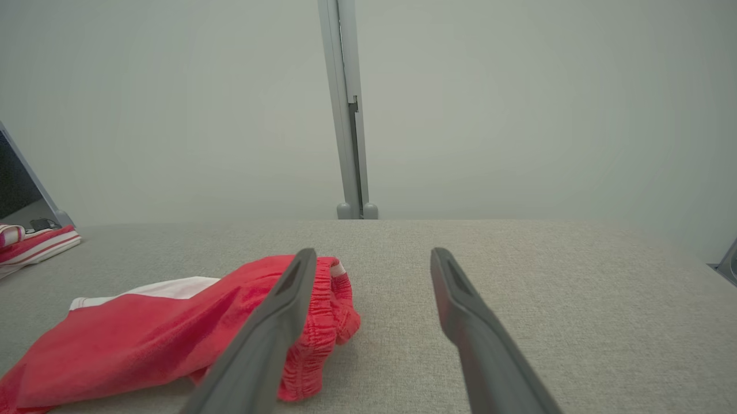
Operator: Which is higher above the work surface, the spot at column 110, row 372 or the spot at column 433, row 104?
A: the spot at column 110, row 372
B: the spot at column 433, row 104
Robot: B
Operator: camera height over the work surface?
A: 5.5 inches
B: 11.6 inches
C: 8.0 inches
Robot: C
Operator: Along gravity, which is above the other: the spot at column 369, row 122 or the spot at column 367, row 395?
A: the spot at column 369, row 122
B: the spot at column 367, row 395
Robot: A
